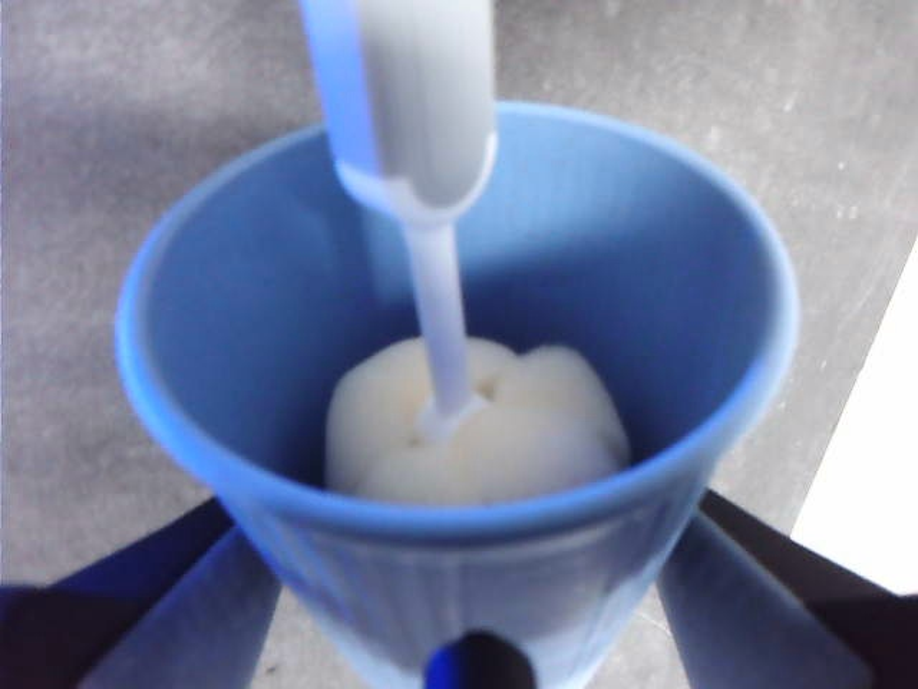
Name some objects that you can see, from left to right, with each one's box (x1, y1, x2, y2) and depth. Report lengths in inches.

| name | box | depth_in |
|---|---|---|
| white plastic utensil | [300, 0, 496, 441] | 2.7 |
| white cotton ball | [326, 339, 630, 505] | 4.2 |

